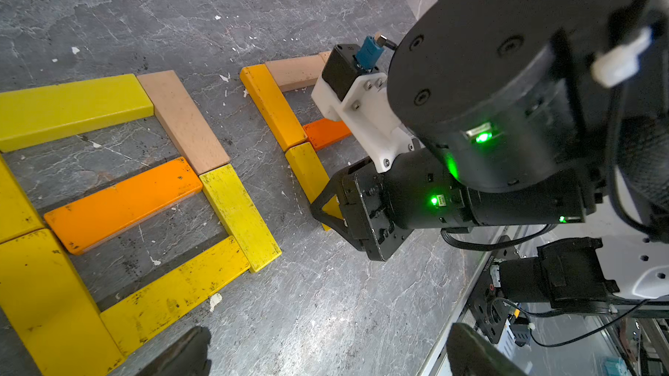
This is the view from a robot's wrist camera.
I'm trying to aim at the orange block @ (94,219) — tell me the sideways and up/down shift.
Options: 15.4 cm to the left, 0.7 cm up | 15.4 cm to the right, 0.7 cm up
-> 15.4 cm to the left, 0.7 cm up
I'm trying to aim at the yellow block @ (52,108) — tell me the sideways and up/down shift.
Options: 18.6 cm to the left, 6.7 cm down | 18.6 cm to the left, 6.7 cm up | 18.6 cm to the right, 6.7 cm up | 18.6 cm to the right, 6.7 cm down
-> 18.6 cm to the left, 6.7 cm up
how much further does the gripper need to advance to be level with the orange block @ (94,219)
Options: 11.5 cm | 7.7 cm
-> 7.7 cm
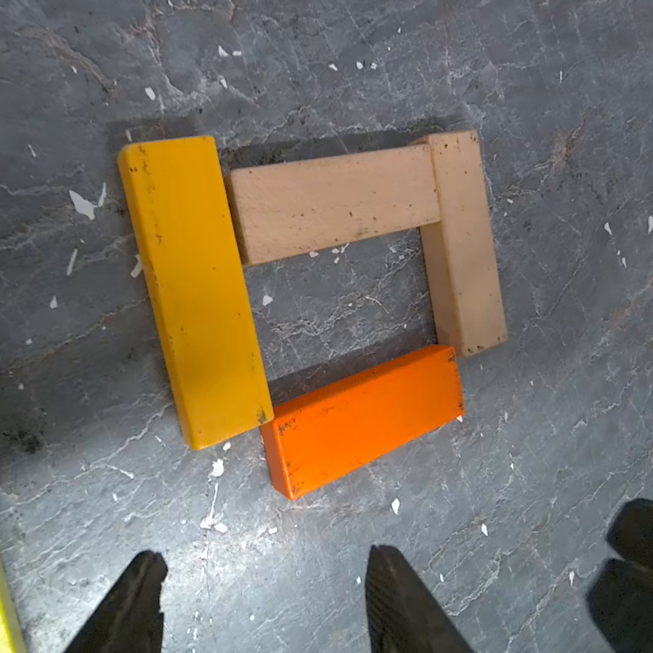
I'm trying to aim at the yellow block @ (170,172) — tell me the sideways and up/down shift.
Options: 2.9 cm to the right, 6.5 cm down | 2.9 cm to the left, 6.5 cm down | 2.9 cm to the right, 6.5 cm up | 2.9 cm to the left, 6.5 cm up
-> 2.9 cm to the left, 6.5 cm up
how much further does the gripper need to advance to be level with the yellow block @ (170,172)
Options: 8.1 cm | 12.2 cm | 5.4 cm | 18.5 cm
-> 8.1 cm
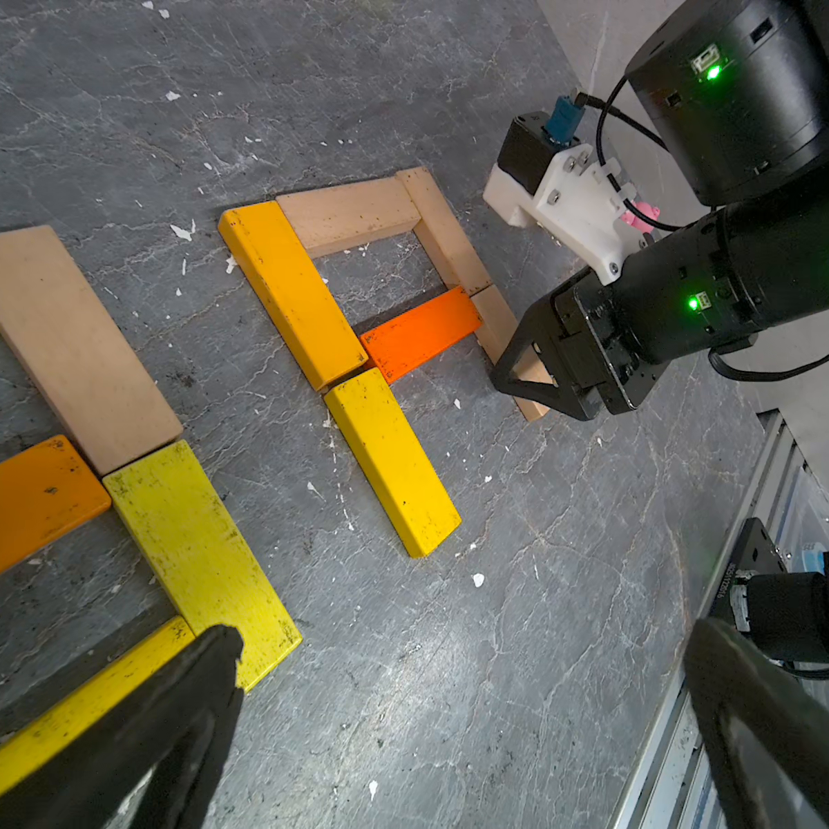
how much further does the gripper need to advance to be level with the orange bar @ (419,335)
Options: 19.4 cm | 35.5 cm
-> 19.4 cm
